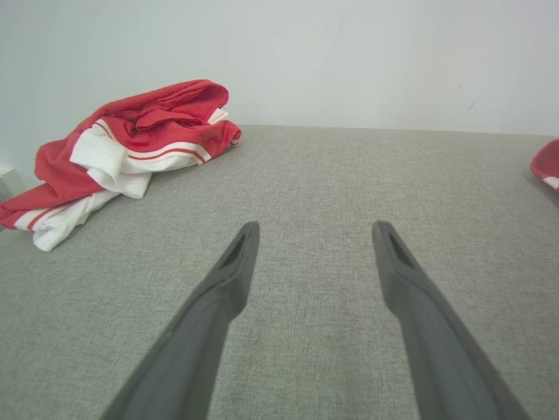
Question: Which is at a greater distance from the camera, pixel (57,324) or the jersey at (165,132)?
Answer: the jersey at (165,132)

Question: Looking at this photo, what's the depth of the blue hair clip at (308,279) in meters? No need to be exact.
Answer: not visible

